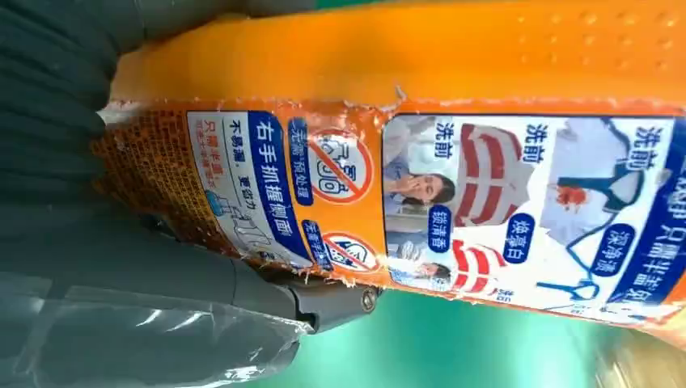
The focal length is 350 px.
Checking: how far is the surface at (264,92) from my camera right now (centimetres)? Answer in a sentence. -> That's 8.1 centimeters.
